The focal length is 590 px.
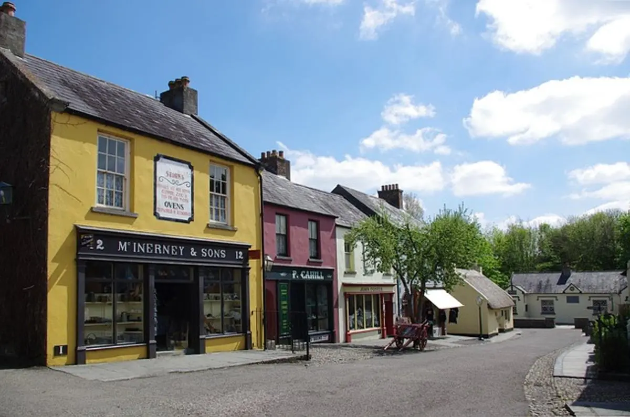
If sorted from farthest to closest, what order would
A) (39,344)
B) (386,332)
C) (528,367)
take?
(386,332), (528,367), (39,344)

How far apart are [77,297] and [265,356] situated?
5.85 m

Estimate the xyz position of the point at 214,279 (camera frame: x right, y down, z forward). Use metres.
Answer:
(-3.16, 2.25, 18.77)

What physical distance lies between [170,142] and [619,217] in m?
70.1

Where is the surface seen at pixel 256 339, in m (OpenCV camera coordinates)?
(-1.98, 4.43, 20.06)

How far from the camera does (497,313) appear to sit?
45.0 metres

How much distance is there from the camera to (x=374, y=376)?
14.2 m

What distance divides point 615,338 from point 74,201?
13426 millimetres

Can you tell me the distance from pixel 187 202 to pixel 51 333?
576cm

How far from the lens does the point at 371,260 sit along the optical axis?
98.0ft

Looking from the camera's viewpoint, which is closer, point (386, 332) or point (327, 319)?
point (327, 319)

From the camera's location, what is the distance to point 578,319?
174 feet

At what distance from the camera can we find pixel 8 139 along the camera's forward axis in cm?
1498

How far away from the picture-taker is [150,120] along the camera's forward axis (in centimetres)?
1806

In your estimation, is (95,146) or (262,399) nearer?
(262,399)

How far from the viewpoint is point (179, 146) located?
1791cm

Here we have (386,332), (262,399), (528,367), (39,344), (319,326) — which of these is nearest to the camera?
(262,399)

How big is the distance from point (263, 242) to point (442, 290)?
19375 millimetres

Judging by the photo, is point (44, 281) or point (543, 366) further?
point (543, 366)

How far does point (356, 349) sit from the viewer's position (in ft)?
76.9

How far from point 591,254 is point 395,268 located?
5898 cm

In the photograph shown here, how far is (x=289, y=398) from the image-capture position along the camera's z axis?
10.7 m

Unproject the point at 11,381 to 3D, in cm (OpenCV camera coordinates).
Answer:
(-577, 329, 1131)
